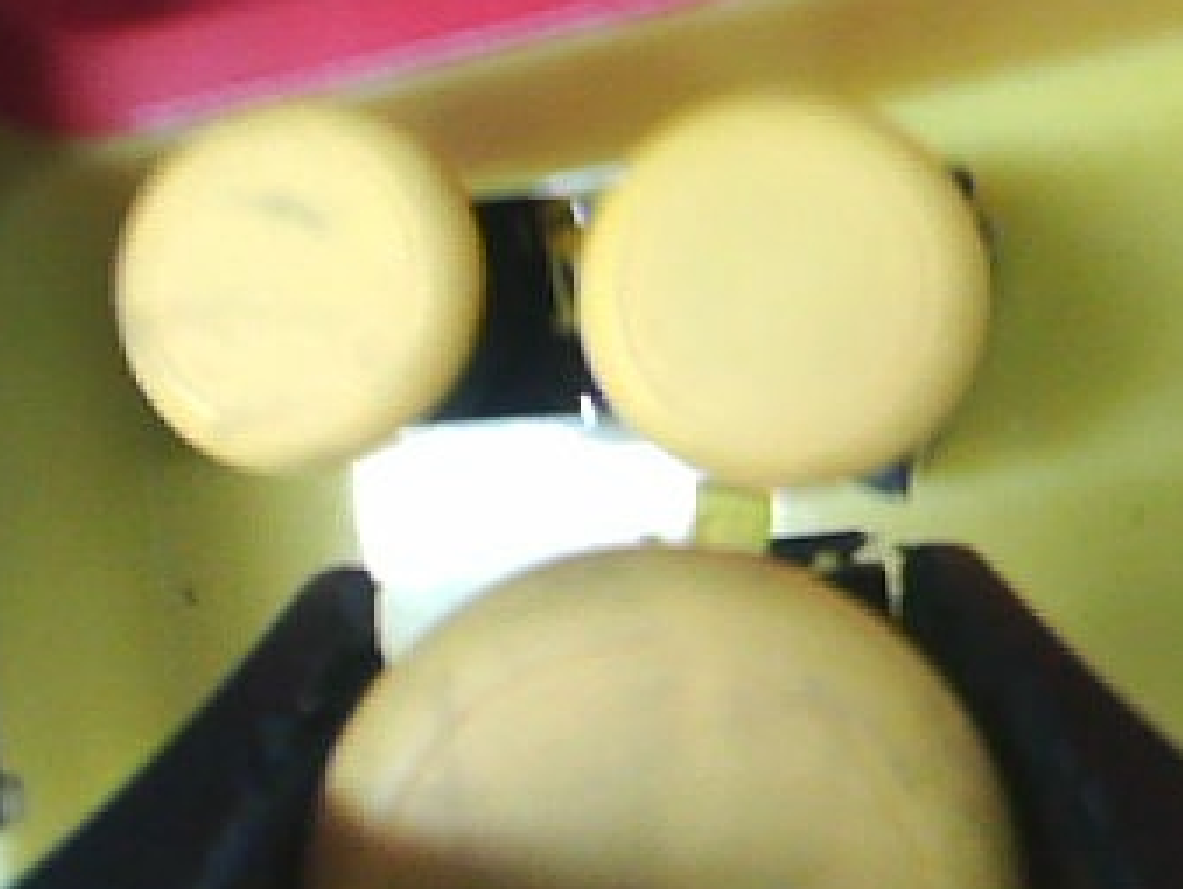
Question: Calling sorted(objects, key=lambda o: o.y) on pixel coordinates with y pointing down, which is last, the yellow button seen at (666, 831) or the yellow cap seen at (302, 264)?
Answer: The yellow button.

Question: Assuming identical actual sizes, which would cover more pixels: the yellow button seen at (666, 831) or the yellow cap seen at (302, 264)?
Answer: The yellow button.

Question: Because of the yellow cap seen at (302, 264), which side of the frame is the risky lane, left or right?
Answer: Left.

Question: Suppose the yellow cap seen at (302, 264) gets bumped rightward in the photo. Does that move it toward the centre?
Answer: Yes.

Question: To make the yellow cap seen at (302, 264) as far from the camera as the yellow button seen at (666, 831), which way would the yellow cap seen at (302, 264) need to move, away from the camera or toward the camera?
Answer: Toward the camera.

